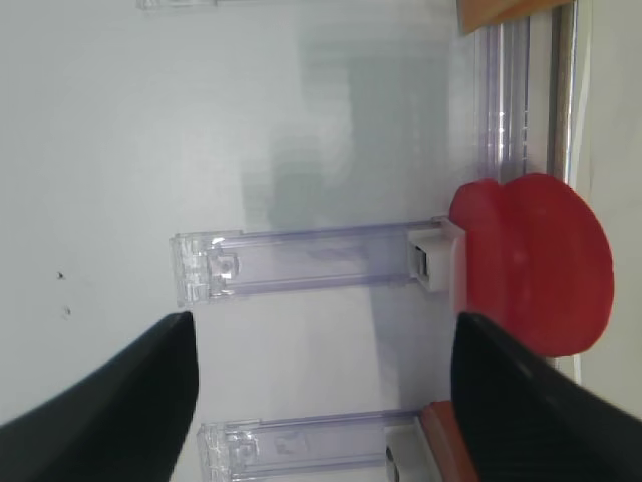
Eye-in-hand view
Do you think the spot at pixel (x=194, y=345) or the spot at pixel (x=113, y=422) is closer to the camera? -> the spot at pixel (x=113, y=422)
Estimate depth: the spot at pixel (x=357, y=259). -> 0.272 m
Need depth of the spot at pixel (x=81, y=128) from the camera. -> 0.251 m
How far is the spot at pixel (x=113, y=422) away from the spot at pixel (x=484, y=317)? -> 0.079 m
